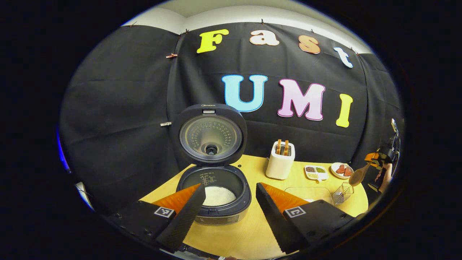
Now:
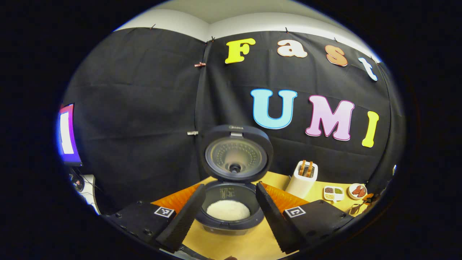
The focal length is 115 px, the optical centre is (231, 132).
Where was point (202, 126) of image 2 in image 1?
[175, 116]
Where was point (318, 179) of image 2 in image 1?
[296, 158]
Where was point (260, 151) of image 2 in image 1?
[234, 127]
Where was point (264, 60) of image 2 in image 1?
[236, 49]
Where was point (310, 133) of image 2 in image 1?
[282, 114]
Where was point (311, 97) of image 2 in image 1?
[281, 81]
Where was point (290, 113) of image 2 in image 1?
[261, 96]
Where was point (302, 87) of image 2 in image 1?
[272, 72]
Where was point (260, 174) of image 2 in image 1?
[237, 154]
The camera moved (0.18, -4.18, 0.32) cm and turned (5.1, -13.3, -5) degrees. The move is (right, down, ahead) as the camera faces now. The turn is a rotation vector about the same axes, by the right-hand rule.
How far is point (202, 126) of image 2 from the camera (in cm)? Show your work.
Match in image 1: (175, 116)
Lens distortion: too large to triangulate
Depth ~ 100.3 cm
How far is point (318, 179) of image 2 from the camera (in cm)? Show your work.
Match in image 1: (296, 158)
Lens distortion: too large to triangulate
Depth ~ 57.5 cm
